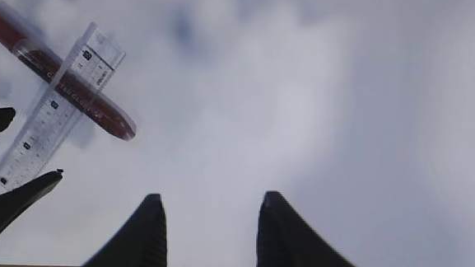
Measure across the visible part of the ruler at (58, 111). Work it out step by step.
Actual size ~ 2.9 cm
Edges: (40, 99), (76, 123)
Size in the image = sqrt((76 - 40)**2 + (123 - 99)**2) = 43 px
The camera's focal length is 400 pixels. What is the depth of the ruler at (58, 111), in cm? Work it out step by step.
Depth = focal length * actual size / size in the image = 400 * 2.9 / 43 = 27.0 cm
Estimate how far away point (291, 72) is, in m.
0.240
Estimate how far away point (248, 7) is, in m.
0.233
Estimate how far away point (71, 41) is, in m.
0.272
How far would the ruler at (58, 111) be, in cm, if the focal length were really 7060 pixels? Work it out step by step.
Depth = focal length * actual size / size in the image = 7060 * 2.9 / 43 = 476.1 cm
